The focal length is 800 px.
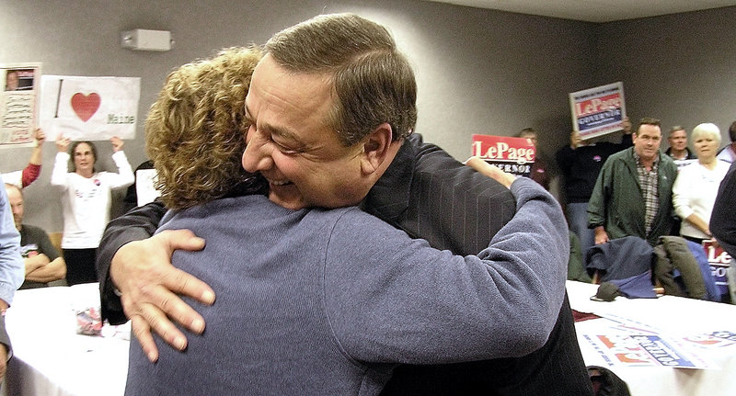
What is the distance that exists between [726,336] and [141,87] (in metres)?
5.30

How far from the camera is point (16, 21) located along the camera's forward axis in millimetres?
6203

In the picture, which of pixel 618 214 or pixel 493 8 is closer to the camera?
pixel 618 214

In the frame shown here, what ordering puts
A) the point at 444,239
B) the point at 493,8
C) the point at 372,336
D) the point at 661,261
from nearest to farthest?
the point at 372,336
the point at 444,239
the point at 661,261
the point at 493,8

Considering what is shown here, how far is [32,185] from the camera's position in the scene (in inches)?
248

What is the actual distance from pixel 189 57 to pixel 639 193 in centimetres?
427

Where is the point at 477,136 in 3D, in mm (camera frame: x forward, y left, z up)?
(3473, -479, 268)

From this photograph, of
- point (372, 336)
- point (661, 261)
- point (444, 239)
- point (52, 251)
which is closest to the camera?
point (372, 336)

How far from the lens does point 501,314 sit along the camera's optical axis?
0.92 meters

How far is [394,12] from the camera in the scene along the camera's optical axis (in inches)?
349

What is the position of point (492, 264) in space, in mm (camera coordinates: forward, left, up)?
(965, -151, -80)

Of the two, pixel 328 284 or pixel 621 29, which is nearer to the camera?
pixel 328 284

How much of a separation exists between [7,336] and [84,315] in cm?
51

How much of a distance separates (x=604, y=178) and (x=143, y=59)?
4.31 m

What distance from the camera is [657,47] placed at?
1054 centimetres

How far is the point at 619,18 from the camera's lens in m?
11.0

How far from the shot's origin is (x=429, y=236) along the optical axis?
1103mm

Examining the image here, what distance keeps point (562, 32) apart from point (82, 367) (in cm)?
960

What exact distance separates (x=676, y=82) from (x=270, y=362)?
33.9 ft

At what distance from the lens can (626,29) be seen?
11016mm

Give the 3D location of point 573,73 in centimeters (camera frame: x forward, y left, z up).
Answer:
(1115, -287, 174)

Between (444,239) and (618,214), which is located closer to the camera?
(444,239)

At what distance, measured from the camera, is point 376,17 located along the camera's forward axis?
870 centimetres
